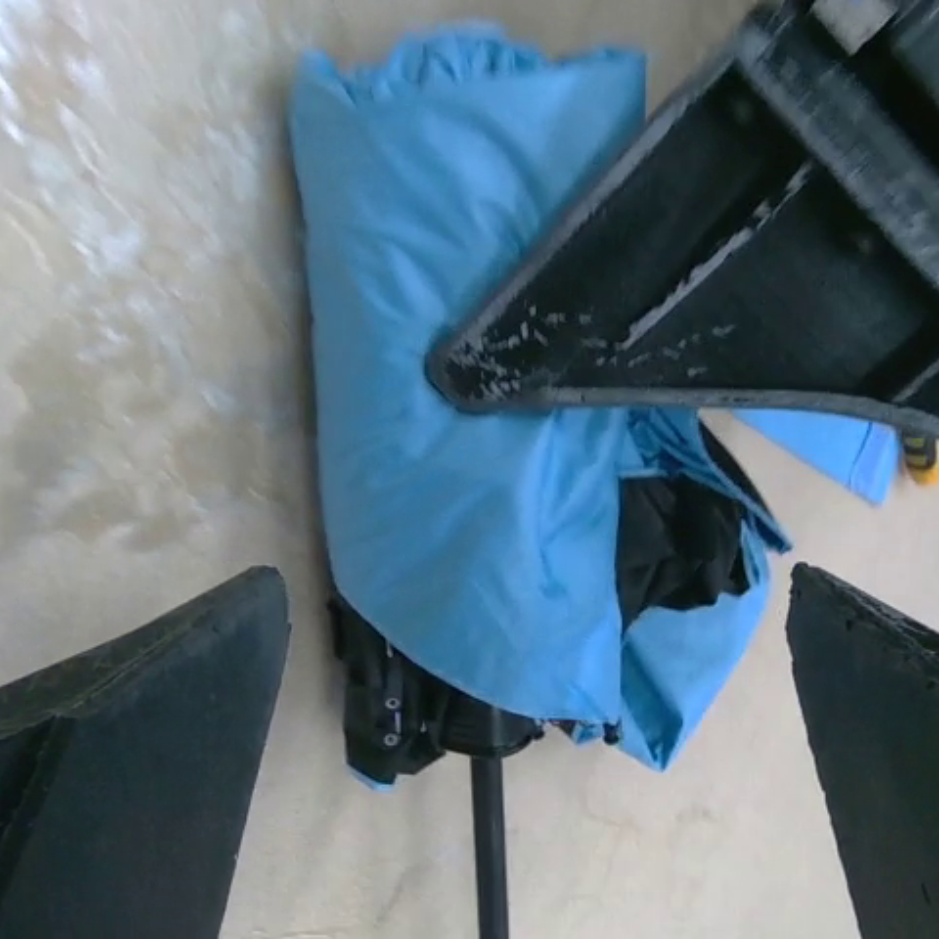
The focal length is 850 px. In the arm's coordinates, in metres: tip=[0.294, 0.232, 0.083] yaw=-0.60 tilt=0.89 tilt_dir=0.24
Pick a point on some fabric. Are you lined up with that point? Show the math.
Fabric: pixel (452, 137)
Where the gripper would land, going straight down: (465, 599)
Gap right in the image ≈ 0.008 m
Gap up in the image ≈ 0.088 m
Image right, in the arm's axes = (cos(yaw), sin(yaw)) = (cos(-0.60), sin(-0.60)) = (0.825, -0.565)
Image up, in the arm's axes = (-sin(yaw), cos(yaw)) = (0.565, 0.825)
Move = gap right * image right + gap up * image up = 0.008 * (0.825, -0.565) + 0.088 * (0.565, 0.825) = (0.056, 0.068) m
Goal = tip + move = (0.294, 0.232) + (0.056, 0.068) = (0.350, 0.300) m
Length of the move = sqrt(0.056^2 + 0.068^2) = 0.088 m
Lined up (within 0.02 m)? 0.088 >= 0.02, so no
